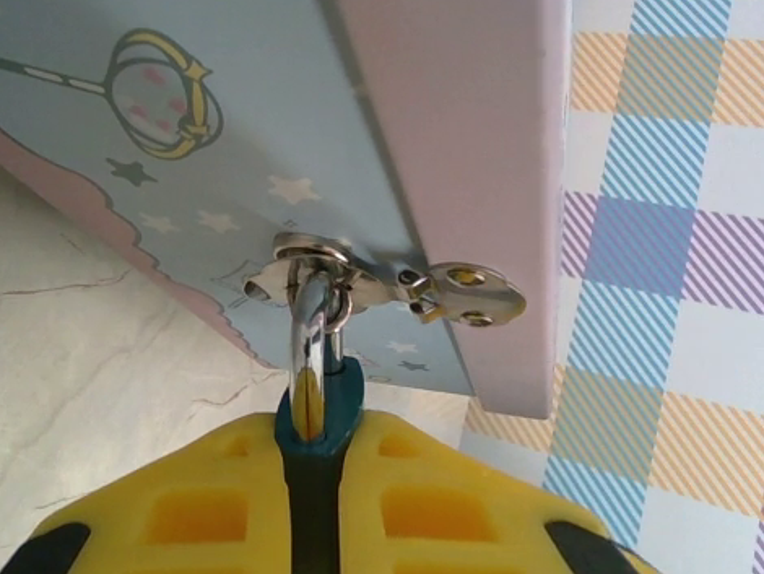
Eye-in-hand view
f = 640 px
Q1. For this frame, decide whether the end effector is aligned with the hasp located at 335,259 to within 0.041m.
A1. yes

